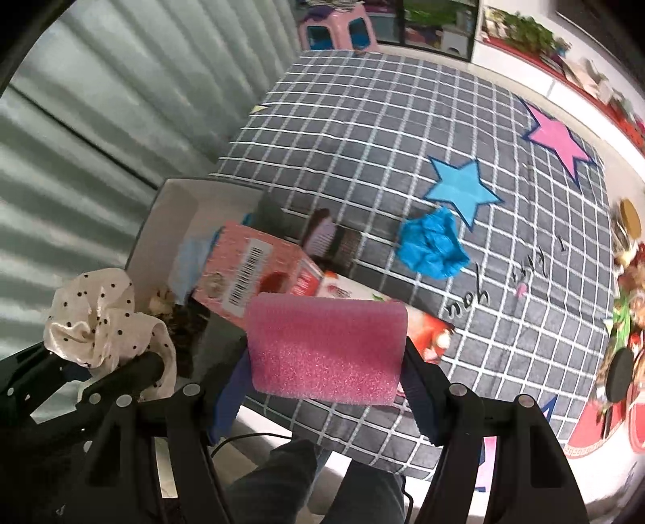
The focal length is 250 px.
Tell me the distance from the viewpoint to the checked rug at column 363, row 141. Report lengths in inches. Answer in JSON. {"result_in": 14.6}
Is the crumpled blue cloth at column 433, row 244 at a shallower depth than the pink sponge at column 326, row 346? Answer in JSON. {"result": false}
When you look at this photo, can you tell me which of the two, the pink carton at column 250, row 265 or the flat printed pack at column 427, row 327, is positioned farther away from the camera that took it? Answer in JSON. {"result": "flat printed pack"}
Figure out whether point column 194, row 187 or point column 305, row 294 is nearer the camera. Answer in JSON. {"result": "point column 305, row 294"}
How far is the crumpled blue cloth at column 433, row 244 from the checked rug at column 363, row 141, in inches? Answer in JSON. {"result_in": 8.7}
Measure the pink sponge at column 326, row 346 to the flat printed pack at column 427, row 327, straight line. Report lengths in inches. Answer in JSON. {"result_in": 6.8}
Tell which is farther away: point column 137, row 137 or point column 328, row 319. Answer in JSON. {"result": "point column 137, row 137"}
